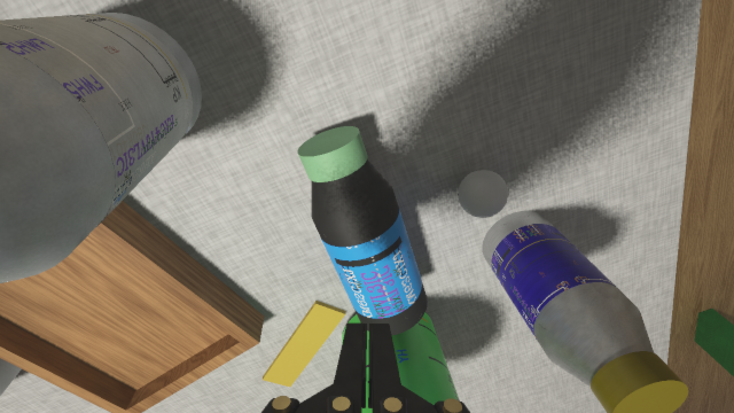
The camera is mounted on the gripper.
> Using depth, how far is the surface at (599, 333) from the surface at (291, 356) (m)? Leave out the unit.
0.19
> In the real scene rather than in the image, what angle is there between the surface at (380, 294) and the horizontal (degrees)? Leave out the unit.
4
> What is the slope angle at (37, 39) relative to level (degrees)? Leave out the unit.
90
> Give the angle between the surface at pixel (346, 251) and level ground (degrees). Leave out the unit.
25
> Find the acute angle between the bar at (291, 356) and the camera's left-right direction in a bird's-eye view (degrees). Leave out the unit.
58
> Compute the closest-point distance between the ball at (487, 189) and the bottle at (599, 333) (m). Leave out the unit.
0.02
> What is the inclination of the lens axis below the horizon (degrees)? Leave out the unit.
60
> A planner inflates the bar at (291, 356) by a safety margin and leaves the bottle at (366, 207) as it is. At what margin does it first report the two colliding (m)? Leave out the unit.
0.02
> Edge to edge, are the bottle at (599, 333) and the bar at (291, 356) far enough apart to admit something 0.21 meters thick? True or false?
False
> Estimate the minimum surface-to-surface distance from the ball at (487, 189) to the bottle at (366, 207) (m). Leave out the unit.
0.03
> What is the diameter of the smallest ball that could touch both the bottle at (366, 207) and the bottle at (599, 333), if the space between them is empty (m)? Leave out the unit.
0.04
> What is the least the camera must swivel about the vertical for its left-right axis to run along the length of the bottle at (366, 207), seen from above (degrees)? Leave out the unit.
73
